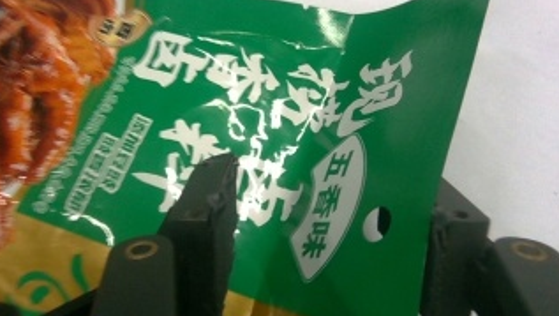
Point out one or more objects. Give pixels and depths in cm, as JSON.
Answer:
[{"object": "packet", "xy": [274, 154], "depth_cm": 12.3}]

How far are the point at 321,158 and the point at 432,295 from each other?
58 mm

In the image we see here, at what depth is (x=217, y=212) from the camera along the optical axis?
0.078 metres

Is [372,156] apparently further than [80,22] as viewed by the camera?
No

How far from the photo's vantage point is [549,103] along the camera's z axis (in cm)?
14.1

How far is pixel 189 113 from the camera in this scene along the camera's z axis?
5.07 inches

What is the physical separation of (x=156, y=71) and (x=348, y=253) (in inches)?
3.60

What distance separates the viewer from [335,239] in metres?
0.106

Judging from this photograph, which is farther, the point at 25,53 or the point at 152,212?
the point at 25,53

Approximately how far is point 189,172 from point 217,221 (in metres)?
0.047

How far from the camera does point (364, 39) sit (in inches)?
5.36

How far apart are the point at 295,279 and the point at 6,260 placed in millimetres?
88

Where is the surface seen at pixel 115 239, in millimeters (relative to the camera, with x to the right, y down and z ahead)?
(-49, 24, 114)

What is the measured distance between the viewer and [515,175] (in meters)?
0.129

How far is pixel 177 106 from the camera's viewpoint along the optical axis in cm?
13.0

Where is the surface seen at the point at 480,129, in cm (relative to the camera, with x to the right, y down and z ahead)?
(7.2, -1.0, 13.8)

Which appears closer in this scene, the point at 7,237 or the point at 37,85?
the point at 7,237

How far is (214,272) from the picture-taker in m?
0.075
